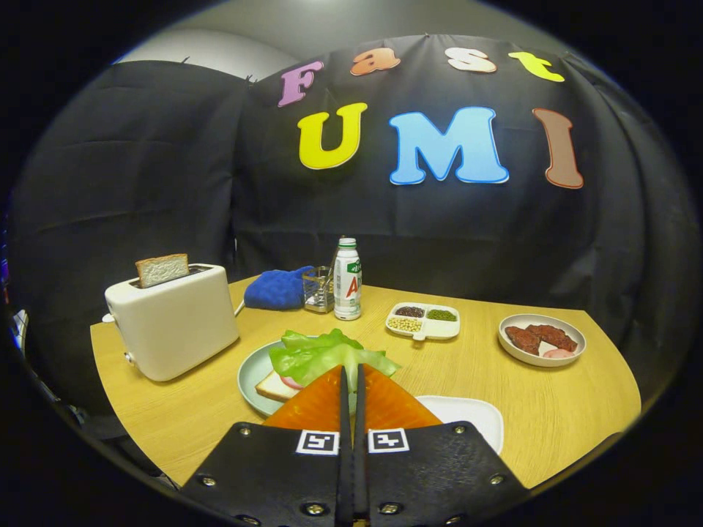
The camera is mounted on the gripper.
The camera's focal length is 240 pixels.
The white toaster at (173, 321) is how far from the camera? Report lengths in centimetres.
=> about 26.6 cm
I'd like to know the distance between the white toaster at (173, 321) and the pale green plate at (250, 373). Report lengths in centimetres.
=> about 14.3 cm
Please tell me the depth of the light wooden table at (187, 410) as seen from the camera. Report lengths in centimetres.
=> about 19.7 cm
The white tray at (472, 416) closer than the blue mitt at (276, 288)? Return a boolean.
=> true
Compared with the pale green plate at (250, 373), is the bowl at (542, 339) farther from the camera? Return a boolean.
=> true
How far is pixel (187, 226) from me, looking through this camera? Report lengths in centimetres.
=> about 91.4 cm
